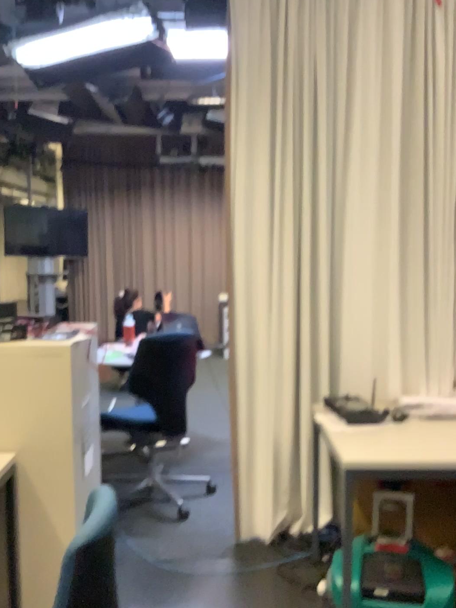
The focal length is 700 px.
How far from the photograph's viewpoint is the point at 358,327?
132 inches

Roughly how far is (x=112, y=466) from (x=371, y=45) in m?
2.90

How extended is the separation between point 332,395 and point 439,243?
875mm

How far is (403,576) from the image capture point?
256 centimetres

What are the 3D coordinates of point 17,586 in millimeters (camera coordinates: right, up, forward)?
(-781, -1052, 2567)

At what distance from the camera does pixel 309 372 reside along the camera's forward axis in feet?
10.9

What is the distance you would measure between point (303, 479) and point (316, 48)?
79.5 inches

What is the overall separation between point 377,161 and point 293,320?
0.83m

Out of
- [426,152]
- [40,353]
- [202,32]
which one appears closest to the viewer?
[40,353]

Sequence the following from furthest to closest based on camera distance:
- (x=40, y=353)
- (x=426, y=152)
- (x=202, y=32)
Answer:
(x=202, y=32) > (x=426, y=152) > (x=40, y=353)

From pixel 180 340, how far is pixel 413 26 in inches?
76.0

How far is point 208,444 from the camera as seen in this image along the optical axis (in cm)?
487

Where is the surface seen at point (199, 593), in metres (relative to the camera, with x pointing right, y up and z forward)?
(-0.12, -1.21, 2.90)

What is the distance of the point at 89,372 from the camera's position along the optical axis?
2849 mm

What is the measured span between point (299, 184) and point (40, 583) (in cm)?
202

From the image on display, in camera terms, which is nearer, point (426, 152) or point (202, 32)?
point (426, 152)

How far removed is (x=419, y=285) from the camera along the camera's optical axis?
129 inches

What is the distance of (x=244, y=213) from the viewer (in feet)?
10.6

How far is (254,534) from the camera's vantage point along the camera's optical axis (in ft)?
11.0

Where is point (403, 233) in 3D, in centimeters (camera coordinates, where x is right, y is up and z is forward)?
(82, 33, 327)

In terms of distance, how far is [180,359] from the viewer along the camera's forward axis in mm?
3808
